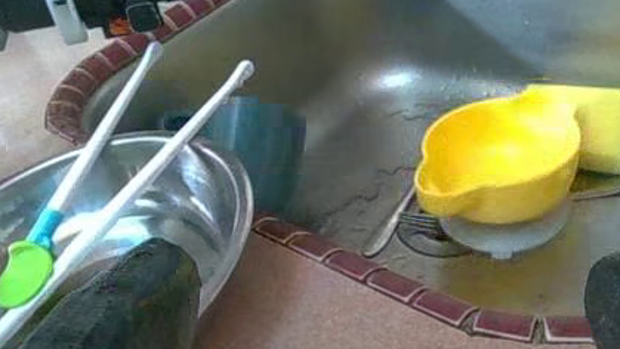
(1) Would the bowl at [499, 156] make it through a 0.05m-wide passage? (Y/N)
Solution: N.
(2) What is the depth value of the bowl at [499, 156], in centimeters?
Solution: About 42.2cm.
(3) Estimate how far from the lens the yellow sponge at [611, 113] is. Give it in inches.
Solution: About 17.5in.
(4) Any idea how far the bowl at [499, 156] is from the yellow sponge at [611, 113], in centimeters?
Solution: About 10.0cm.
